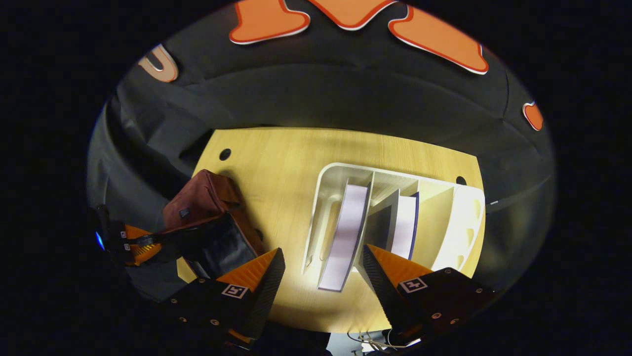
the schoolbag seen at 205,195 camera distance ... 33.9 cm
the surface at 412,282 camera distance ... 6.3 cm
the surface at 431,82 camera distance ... 15.7 cm
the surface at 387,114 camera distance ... 30.1 cm
